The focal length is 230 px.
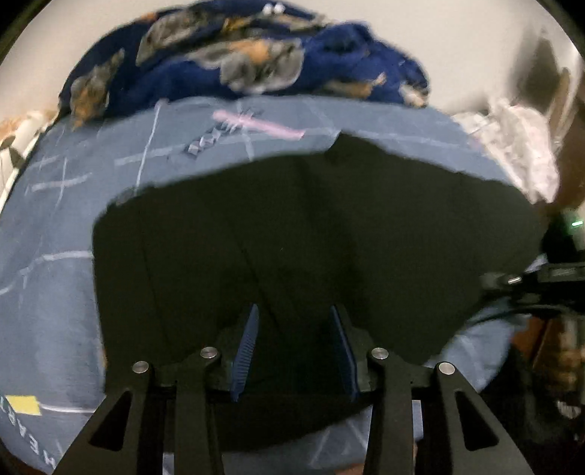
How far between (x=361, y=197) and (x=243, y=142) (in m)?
0.152

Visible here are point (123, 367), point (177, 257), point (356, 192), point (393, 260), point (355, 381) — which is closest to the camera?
point (355, 381)

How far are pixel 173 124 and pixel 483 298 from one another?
1.383 ft

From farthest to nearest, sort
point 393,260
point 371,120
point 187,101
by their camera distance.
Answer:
point 371,120
point 187,101
point 393,260

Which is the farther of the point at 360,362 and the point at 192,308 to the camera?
the point at 192,308

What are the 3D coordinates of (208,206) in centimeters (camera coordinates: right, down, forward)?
(-6.3, -2.4, 16.6)

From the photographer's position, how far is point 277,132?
27.8cm

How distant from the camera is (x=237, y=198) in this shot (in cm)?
17.3

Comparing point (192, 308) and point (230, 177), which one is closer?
point (192, 308)

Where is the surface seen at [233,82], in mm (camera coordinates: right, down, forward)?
(-92, -243, 294)

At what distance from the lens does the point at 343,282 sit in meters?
0.152

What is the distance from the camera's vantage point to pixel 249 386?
0.109 m

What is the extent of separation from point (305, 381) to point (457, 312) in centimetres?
13.9

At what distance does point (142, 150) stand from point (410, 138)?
42.0cm

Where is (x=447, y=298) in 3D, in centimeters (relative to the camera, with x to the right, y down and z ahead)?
(13.0, 4.9, 15.7)

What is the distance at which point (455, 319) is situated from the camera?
0.149m

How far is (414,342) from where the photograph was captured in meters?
0.135

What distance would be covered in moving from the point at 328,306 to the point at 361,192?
0.110m

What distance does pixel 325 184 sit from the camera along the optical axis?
19.5cm

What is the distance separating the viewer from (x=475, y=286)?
171mm

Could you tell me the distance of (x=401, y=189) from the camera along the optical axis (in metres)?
0.219

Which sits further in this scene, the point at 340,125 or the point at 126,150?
the point at 340,125

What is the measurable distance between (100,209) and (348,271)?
0.233 metres
